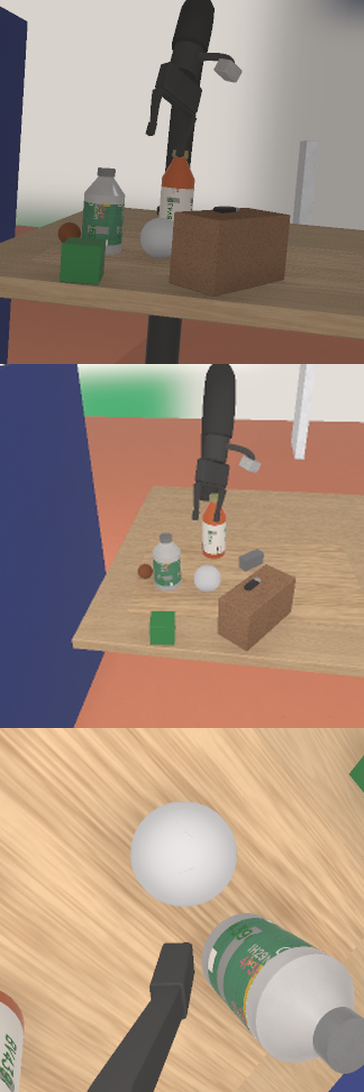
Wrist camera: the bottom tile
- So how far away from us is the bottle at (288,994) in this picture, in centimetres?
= 24.1
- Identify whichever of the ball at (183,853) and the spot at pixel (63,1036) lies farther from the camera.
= spot at pixel (63,1036)
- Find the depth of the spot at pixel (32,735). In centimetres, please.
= 27.4
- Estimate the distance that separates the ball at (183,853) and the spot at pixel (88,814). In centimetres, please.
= 8.1
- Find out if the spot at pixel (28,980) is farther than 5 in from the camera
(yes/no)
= yes
